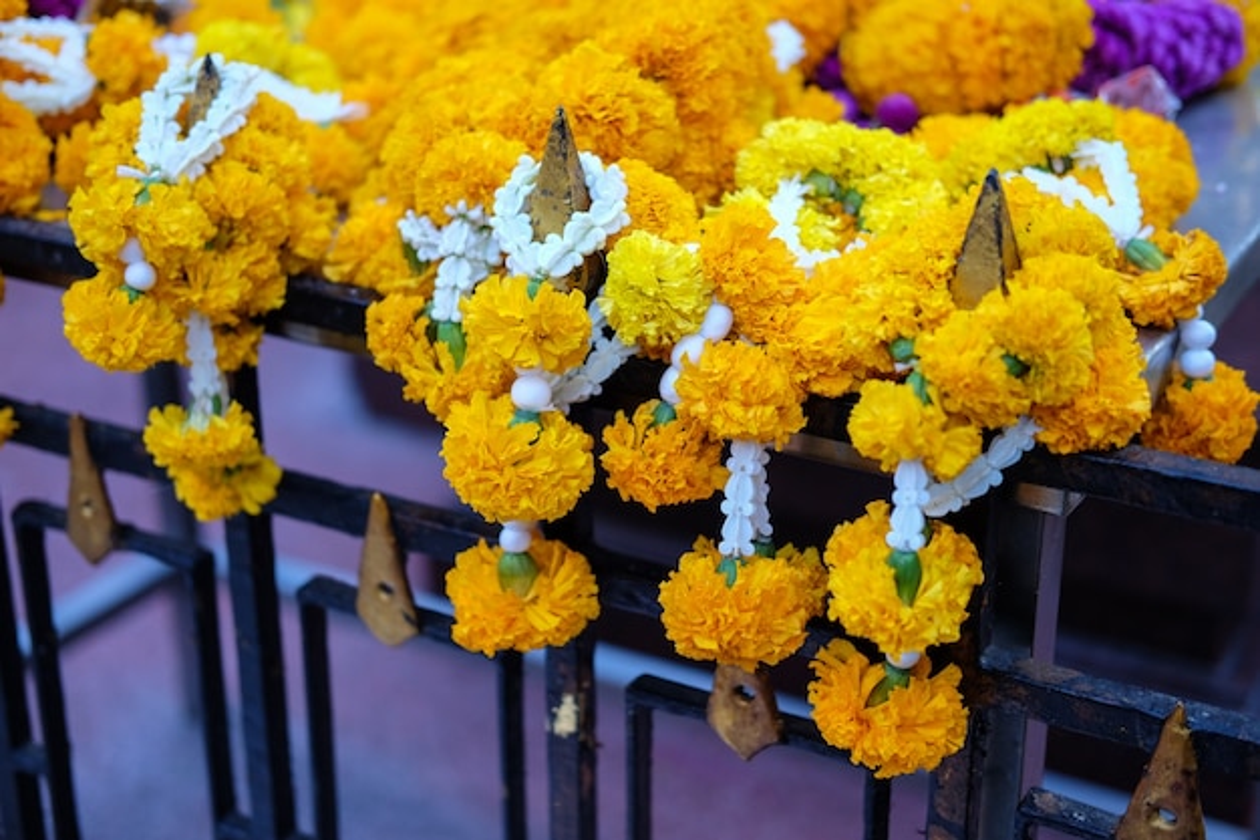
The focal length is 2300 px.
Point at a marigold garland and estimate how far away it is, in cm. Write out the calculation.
Position in the image: (741, 605)
Opposite edges: (661, 617), (822, 593)
Apparent span = sqrt((822 - 661)^2 + (617 - 593)^2) = 163 px
True span: about 5.9 cm
Distance from the camera = focal length * true span / apparent span = 2300 * 5.9 / 163 = 83.3 cm
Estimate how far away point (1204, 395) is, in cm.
86.1
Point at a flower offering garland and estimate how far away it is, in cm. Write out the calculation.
Position in the image: (196, 260)
Opposite edges: (196, 514), (200, 63)
Apparent span = sqrt((200 - 196)^2 + (514 - 63)^2) = 451 px
True span: about 18.2 cm
Distance from the camera = focal length * true span / apparent span = 2300 * 18.2 / 451 = 92.8 cm
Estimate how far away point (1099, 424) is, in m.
0.793
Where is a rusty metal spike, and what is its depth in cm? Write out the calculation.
Position in the image: (564, 200)
Opposite edges: (556, 109), (588, 299)
Apparent span = sqrt((588 - 556)^2 + (299 - 109)^2) = 193 px
True span: about 7.0 cm
Distance from the camera = focal length * true span / apparent span = 2300 * 7.0 / 193 = 83.4 cm
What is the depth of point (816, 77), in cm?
109.8
